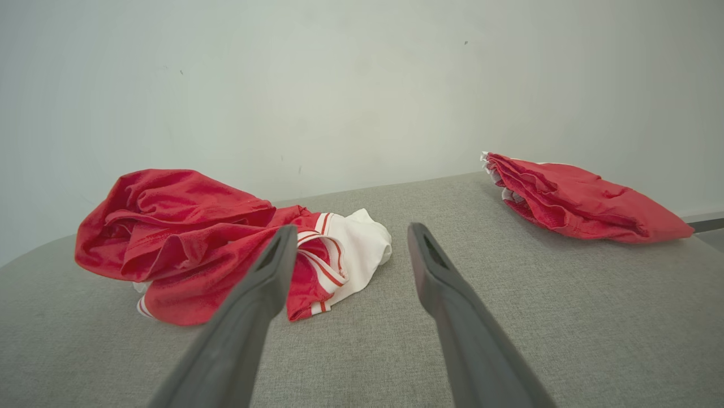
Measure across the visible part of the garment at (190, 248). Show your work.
True size: about 26.3 cm
Endpoints: (80, 224), (364, 287)
Size in the image = sqrt((364 - 80)^2 + (287 - 224)^2) = 291 px
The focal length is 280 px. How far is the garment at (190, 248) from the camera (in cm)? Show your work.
Distance = focal length * true size / size in the image = 280 * 26.3 / 291 = 25.3 cm
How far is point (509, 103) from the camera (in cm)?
56.4
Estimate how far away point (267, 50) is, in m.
0.53
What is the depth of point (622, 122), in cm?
57.2
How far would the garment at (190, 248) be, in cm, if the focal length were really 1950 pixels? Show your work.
Distance = focal length * true size / size in the image = 1950 * 26.3 / 291 = 176.2 cm
